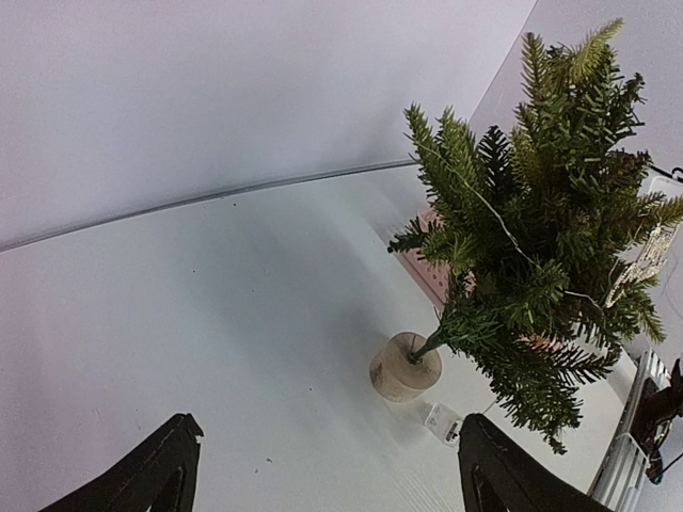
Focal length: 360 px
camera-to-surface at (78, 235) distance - 16.1 inches
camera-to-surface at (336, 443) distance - 13.9 inches
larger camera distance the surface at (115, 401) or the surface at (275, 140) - the surface at (275, 140)
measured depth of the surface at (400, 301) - 20.4 inches
